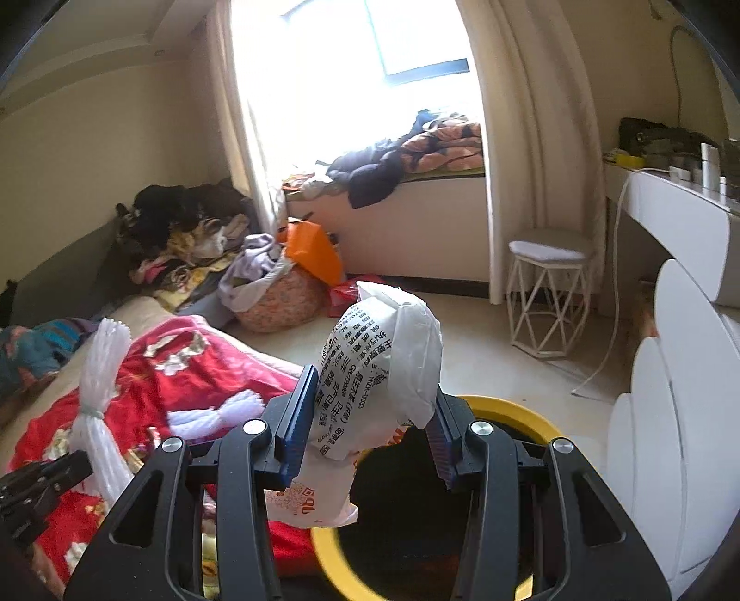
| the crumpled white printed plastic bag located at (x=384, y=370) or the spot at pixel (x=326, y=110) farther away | the spot at pixel (x=326, y=110) |
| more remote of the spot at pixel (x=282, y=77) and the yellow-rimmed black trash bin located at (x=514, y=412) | the spot at pixel (x=282, y=77) |
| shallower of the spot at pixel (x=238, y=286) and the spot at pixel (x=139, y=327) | the spot at pixel (x=139, y=327) |
